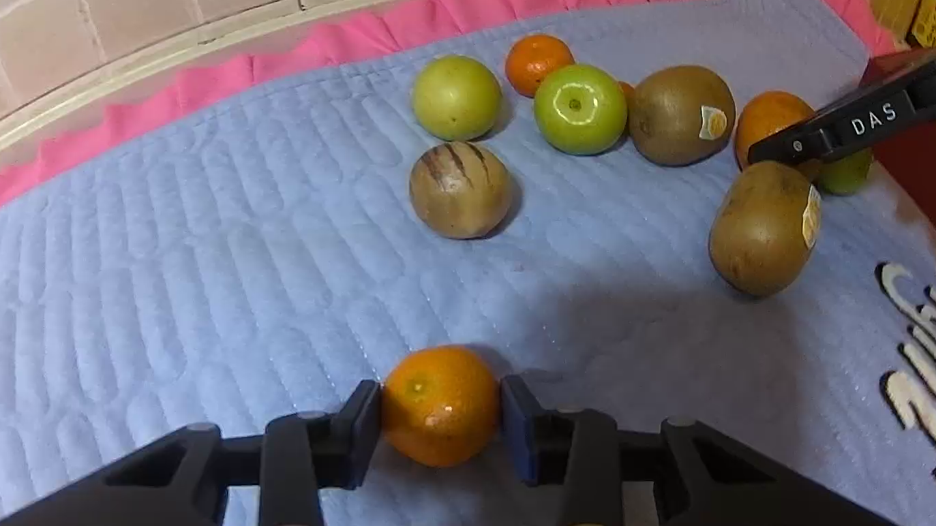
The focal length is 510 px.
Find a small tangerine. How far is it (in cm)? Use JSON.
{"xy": [441, 416], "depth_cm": 13.8}
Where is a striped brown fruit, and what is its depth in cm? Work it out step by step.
Position in the image: (460, 189)
Edges: (421, 157), (500, 224)
Apparent span = √((500 − 421)² + (224 − 157)²) = 104 px
Physical span ≈ 4.3 cm
Distance = focal length × physical span / apparent span = 510 × 4.3 / 104 = 21.1 cm
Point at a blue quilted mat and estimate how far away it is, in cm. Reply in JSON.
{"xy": [165, 270], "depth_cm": 20.0}
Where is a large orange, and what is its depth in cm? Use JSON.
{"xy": [772, 116], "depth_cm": 22.2}
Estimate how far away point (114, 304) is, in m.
0.187
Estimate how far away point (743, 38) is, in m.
0.366
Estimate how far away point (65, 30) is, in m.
0.238
